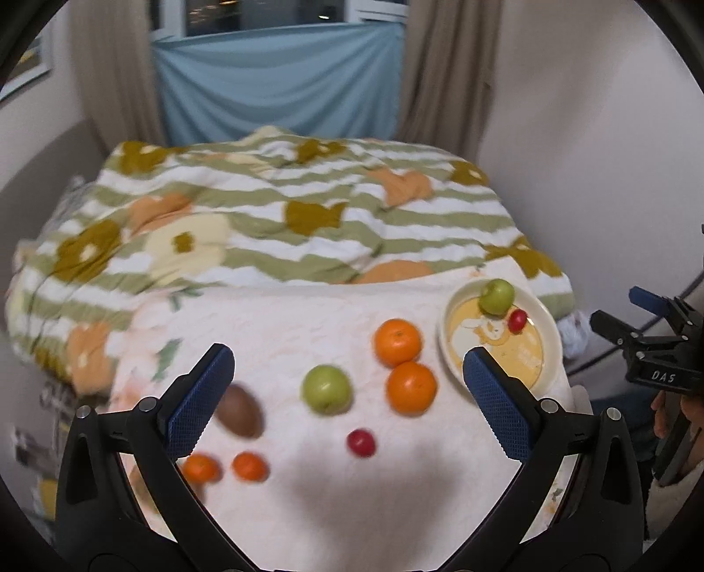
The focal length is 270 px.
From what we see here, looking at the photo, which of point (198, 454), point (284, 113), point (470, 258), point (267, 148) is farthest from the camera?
point (284, 113)

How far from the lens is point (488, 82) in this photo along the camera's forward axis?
0.935 meters

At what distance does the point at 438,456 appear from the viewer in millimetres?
238

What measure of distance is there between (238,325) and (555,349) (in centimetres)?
45.0

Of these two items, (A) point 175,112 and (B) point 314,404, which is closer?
(B) point 314,404

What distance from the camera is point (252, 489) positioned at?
0.204 meters

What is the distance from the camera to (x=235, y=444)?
0.775ft

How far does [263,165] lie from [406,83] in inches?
31.48

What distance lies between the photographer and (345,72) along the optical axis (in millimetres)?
1121

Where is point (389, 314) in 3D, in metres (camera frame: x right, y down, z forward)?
(0.054, 0.062, 0.364)

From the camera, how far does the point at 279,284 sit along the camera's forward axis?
59.7cm

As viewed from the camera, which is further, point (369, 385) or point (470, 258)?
point (470, 258)

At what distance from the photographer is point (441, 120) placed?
1225 millimetres

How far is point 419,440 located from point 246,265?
0.548 m

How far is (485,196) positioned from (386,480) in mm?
943

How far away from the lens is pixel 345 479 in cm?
22.2

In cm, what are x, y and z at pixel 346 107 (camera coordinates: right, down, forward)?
(-1.9, -86.9, 127.2)
